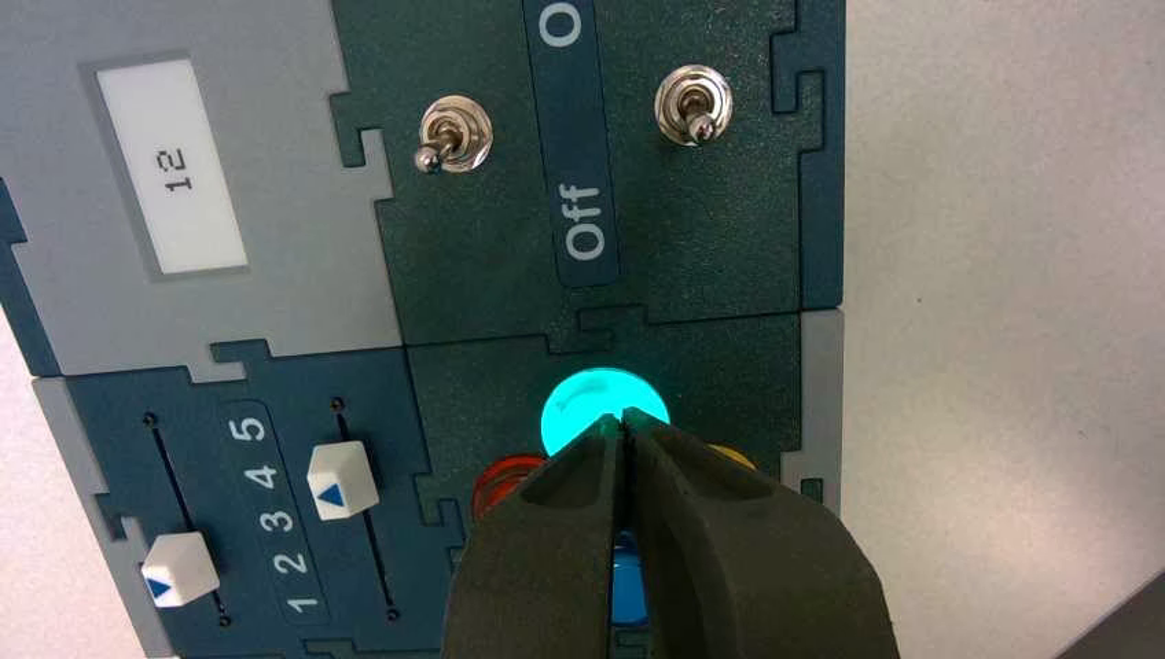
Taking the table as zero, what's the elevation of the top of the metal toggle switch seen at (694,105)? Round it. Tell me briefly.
It reaches 9 centimetres.

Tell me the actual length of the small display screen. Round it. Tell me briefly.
It comes to about 5 centimetres.

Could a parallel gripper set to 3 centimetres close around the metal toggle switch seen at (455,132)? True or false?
true

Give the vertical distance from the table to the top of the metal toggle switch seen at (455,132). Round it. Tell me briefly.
Its top is 9 centimetres up.

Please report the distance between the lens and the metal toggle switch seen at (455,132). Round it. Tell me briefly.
About 14 centimetres from the camera.

